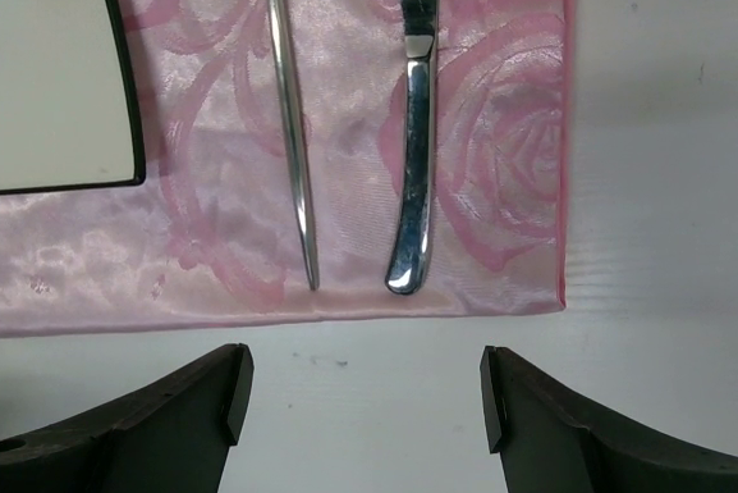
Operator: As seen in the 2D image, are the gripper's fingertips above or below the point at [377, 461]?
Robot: above
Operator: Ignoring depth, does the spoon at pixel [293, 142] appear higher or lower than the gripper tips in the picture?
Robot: higher
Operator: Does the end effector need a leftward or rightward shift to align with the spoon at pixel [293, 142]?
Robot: left
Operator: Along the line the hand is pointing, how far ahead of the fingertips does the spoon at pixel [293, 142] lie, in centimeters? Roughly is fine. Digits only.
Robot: 11
